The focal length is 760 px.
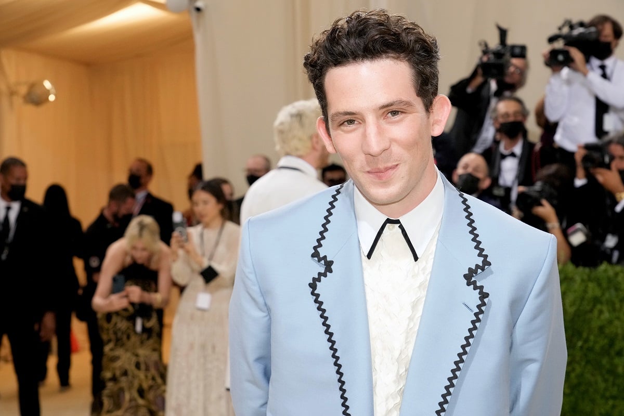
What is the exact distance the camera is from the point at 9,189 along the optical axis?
17.3 feet

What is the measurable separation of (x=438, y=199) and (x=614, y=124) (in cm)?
288

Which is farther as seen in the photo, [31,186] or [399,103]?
[31,186]

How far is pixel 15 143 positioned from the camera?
27.0ft

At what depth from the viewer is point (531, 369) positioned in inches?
52.6

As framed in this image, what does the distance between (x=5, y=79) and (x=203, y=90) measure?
141 inches

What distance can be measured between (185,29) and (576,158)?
5.02m

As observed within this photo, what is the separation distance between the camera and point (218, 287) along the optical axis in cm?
444

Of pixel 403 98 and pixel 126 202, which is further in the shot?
pixel 126 202

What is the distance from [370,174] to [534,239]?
1.02 ft

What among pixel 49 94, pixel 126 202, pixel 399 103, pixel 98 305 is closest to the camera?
pixel 399 103

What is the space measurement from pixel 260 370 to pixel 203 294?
119 inches

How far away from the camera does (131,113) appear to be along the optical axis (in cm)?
980

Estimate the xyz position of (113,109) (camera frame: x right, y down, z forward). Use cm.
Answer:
(-257, -128, 988)

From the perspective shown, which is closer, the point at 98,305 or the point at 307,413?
the point at 307,413

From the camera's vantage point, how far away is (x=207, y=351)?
4.38m

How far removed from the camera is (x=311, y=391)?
135 cm

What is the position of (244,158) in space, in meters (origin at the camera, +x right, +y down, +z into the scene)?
(-0.48, -0.35, 5.39)

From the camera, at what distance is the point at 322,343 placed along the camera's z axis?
1.35 meters

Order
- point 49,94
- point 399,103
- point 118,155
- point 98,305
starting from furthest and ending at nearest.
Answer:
point 118,155 → point 49,94 → point 98,305 → point 399,103

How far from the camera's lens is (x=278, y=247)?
56.1 inches

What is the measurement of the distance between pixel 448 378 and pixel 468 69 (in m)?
3.77

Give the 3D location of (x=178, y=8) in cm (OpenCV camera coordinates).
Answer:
(-91, -137, 521)
